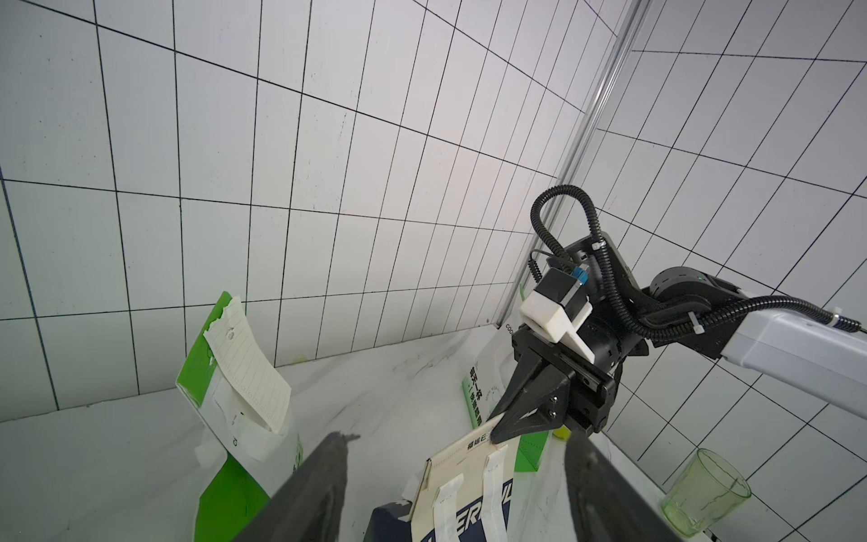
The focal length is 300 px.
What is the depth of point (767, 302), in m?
0.26
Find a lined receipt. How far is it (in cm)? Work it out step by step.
Location: (248, 369)
Edge pixels: (220, 317), (281, 425)
Size in the image = √((281 − 220)² + (425 − 317)²) = 124 px
Actual size ≈ 13.0 cm
Distance = focal length × actual size / size in the image = 300 × 13.0 / 124 = 31.5 cm
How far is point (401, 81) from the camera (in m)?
0.49
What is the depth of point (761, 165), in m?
0.56
